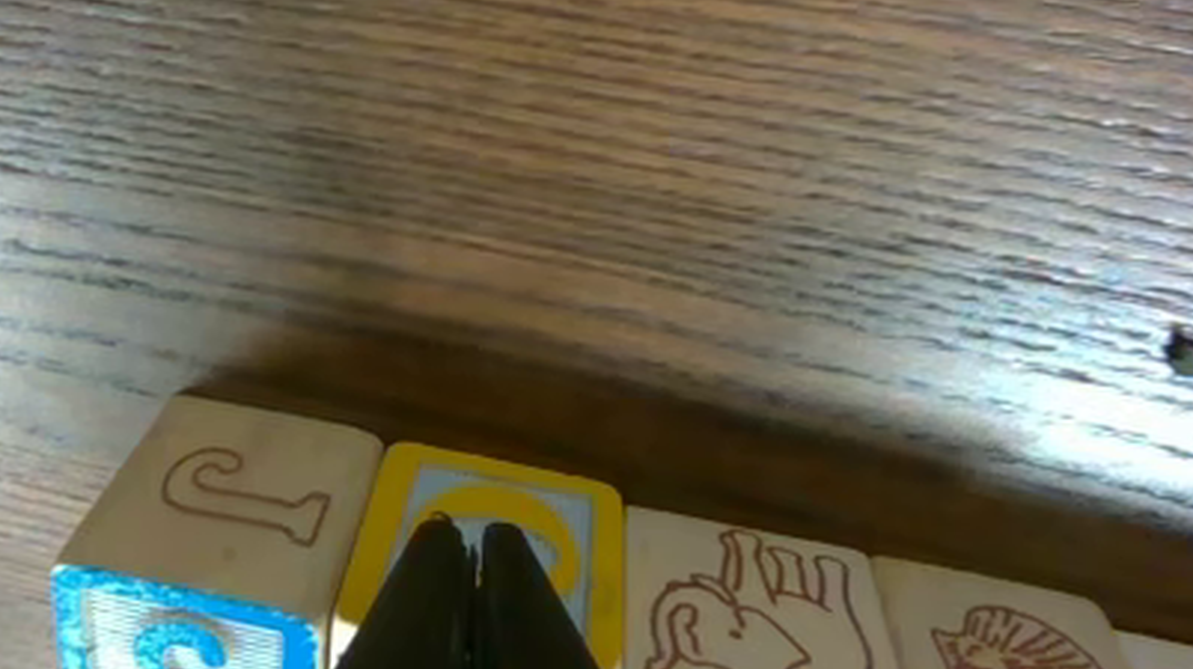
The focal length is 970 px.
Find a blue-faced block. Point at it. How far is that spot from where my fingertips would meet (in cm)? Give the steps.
Where the fingertips would meet: pixel (462, 571), depth ≈ 9.5 cm
Blue-faced block: pixel (206, 557), depth ≈ 10.2 cm
Ahead = object depth − fingertip depth = 10.2 − 9.5 = 0.7 cm
Right of the fingertips ≈ -2.7 cm
Down from the fingertips ≈ 0.1 cm
Straight-line distance = √(ahead² + right² + down²) = √(0.7² + (-2.7)² + 0.1²) = 2.8 cm
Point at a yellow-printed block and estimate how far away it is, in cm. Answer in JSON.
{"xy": [477, 489], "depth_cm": 11.2}
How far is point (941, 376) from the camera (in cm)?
10.8
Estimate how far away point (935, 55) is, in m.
0.094
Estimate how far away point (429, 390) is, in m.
0.121
